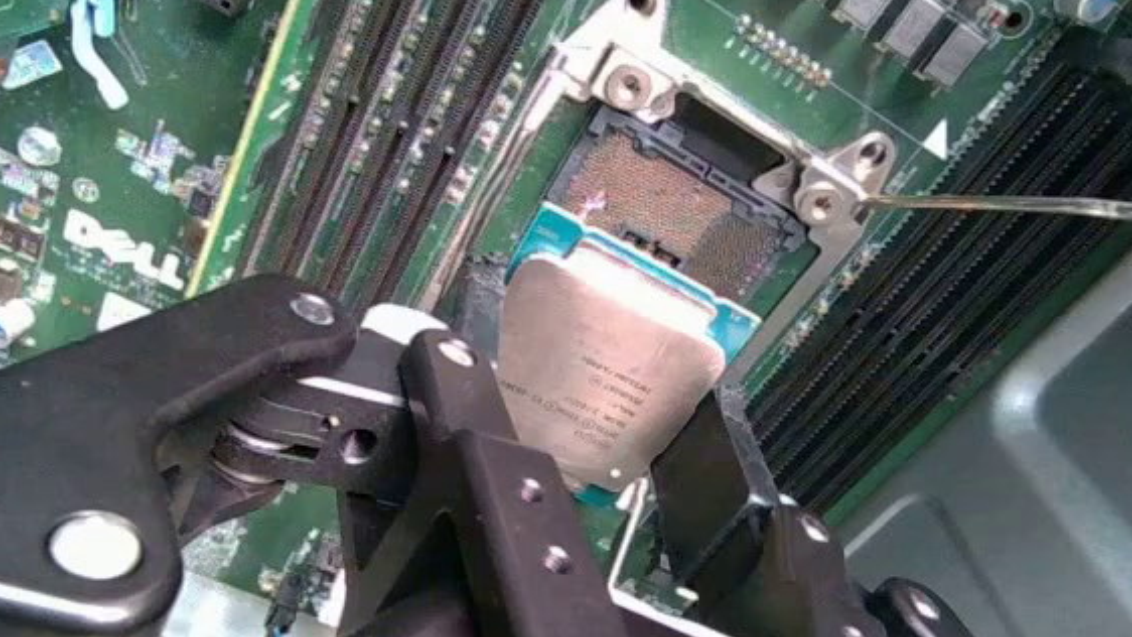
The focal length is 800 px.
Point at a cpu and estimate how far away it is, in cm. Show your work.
Location: (611, 386)
Opposite edges: (503, 312), (689, 417)
Span in the image = √((689 - 503)² + (417 - 312)²) = 214 px
Actual span ≈ 3.9 cm
Distance from the camera = focal length × actual span / span in the image = 800 × 3.9 / 214 = 14.6 cm
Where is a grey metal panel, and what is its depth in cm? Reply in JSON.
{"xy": [1042, 492], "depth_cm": 17.0}
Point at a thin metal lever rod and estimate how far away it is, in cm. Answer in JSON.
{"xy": [1042, 208], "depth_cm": 12.6}
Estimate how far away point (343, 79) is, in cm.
15.0
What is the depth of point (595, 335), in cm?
13.6
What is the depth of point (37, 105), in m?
0.157
